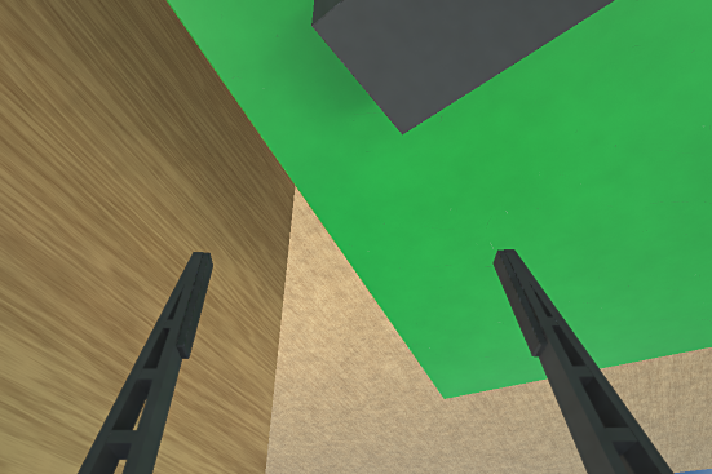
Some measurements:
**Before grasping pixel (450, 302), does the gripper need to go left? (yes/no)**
no

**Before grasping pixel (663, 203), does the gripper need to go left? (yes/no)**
no

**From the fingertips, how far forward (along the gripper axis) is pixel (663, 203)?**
197 millimetres

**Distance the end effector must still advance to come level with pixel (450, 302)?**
202 millimetres

